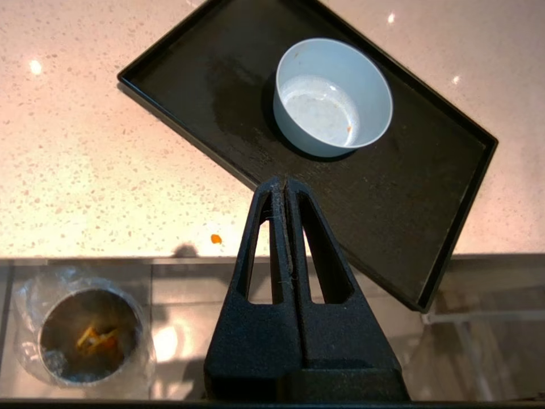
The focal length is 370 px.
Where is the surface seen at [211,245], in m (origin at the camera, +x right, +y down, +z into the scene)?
(-0.056, 0.037, 0.330)

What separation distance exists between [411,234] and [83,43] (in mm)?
379

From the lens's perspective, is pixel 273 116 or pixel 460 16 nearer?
pixel 273 116

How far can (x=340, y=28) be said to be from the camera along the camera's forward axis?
0.46 m

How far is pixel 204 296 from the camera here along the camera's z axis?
1116 mm

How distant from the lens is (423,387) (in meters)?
1.26

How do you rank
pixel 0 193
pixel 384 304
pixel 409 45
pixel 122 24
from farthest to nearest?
pixel 384 304
pixel 409 45
pixel 122 24
pixel 0 193

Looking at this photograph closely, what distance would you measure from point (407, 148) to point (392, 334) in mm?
1020

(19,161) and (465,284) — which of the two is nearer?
(19,161)

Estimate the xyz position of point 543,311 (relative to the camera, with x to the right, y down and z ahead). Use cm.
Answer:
(103.0, 41.0, 147.6)

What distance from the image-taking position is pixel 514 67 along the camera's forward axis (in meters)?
0.56

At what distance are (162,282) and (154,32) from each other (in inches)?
33.34

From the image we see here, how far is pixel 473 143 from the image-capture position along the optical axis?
46.7 cm

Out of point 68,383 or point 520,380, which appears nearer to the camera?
point 68,383

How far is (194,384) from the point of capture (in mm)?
1029

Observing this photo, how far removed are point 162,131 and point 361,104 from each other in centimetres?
21.1

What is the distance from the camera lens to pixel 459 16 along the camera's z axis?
55.8 centimetres

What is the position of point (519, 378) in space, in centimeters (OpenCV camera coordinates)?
(89.3, 63.4, 139.3)

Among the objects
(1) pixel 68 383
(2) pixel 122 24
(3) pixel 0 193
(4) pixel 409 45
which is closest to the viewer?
(3) pixel 0 193

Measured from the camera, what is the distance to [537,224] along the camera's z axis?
47.7cm

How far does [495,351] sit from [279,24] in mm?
1463

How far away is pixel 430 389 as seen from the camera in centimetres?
126.4

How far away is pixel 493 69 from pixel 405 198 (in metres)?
0.28
